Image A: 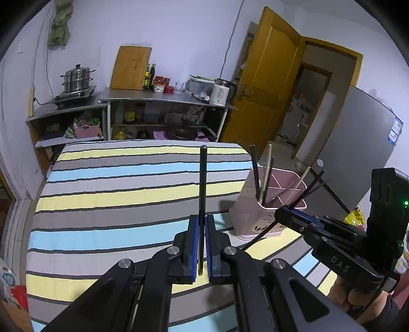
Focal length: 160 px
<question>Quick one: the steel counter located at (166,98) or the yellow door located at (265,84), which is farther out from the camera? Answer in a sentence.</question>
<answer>That's the yellow door.</answer>
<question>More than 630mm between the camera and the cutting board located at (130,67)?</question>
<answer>yes</answer>
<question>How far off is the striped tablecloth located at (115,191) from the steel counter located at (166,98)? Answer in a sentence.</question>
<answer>That's roughly 991mm.</answer>
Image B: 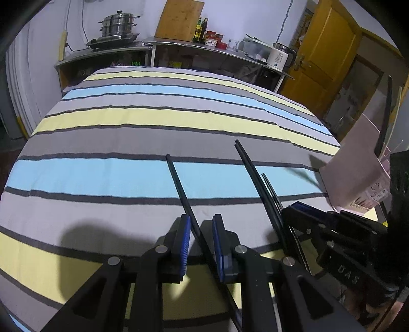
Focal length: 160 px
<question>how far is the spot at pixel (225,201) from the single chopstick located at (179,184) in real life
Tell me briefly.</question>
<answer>Somewhere around 47mm.</answer>
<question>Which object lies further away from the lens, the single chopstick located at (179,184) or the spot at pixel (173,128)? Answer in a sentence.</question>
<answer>The spot at pixel (173,128) is further.</answer>
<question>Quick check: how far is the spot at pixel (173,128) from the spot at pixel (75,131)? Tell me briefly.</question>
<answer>About 141mm apart.</answer>
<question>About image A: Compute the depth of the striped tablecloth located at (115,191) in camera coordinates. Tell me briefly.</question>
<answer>Roughly 342mm from the viewpoint.</answer>
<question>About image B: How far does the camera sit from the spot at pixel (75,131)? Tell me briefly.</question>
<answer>Roughly 153mm from the viewpoint.</answer>
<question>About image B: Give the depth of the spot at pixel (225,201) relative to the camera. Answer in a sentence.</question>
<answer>It's about 148mm away.</answer>
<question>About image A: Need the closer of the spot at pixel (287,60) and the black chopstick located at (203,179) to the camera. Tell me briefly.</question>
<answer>The black chopstick located at (203,179), I think.</answer>
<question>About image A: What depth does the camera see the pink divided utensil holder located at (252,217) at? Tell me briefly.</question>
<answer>297mm from the camera.</answer>
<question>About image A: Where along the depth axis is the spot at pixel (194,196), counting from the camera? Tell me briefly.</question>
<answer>399mm.</answer>
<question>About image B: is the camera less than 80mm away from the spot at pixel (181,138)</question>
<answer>no</answer>
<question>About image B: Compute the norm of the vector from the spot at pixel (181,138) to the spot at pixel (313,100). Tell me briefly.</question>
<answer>Approximately 1851mm.</answer>
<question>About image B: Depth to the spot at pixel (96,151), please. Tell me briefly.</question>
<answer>Looks like 145mm.</answer>
